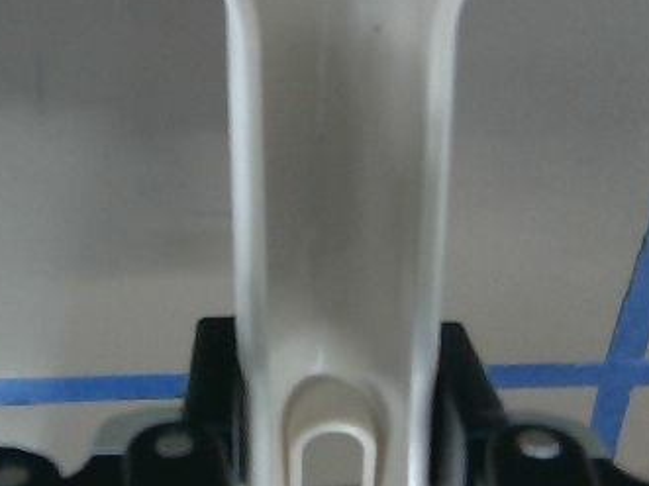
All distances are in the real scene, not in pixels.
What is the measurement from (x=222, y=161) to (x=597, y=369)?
0.12 m

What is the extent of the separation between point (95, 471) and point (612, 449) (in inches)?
7.86

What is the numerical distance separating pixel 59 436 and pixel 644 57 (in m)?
0.18

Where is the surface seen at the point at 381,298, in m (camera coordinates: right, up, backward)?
(0.009, -0.009, -0.150)

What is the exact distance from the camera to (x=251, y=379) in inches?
5.61

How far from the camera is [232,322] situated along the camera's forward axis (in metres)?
0.15

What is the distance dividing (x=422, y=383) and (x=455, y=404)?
0.01m

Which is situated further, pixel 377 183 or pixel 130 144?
pixel 130 144

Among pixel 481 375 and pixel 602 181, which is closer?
pixel 481 375

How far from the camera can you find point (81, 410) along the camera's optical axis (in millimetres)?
244

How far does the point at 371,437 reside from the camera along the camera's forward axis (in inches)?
5.98

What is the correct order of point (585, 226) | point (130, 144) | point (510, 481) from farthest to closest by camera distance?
1. point (585, 226)
2. point (130, 144)
3. point (510, 481)

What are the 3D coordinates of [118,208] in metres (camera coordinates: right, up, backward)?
(-0.048, 0.008, -0.211)

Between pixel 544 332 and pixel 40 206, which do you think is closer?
pixel 40 206

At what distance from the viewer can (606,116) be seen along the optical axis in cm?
21.0

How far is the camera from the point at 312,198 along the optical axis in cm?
15.1

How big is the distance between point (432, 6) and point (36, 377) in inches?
6.10

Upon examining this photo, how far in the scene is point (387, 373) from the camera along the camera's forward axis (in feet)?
0.49

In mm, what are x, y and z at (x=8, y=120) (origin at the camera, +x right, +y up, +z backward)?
(-70, 27, -196)

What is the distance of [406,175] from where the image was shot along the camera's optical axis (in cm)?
14.4

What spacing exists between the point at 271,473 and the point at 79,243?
90mm

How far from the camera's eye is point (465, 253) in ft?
0.75

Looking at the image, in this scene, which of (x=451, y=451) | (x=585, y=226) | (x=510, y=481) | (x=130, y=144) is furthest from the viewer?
(x=585, y=226)
